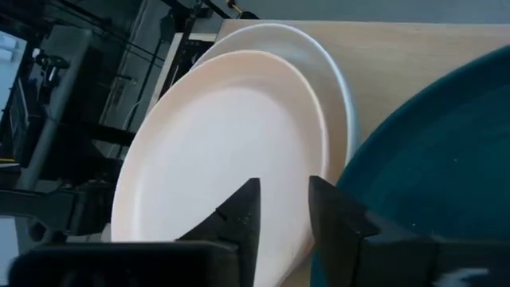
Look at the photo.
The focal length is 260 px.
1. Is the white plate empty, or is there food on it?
The part of the white plate in view is empty.
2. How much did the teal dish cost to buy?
The photo doesn't show what the teal dish cost, so I can't tell.
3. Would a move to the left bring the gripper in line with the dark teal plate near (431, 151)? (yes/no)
no
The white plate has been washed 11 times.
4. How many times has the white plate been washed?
The white plate has been washed 11 times.
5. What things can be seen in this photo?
There is a dark teal dish, a white plate on top of another pale dish, a light wooden surface, black gripper fingers, and some dark equipment in the background.
